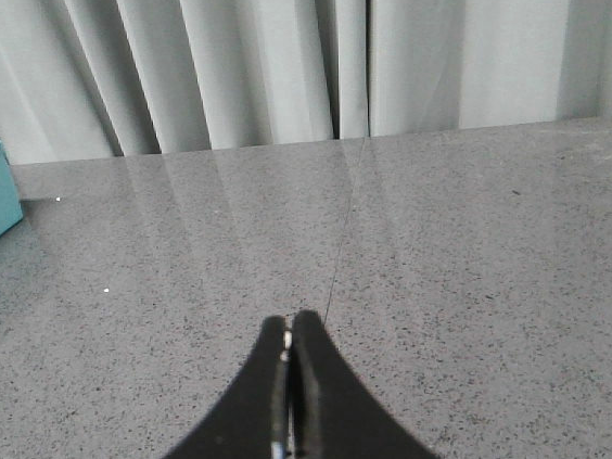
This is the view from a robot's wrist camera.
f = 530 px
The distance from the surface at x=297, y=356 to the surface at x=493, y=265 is 39.2 centimeters.
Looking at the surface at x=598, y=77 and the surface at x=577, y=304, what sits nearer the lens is the surface at x=577, y=304.
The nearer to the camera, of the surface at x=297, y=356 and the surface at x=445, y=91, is the surface at x=297, y=356.
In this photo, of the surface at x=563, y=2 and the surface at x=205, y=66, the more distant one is the surface at x=205, y=66.
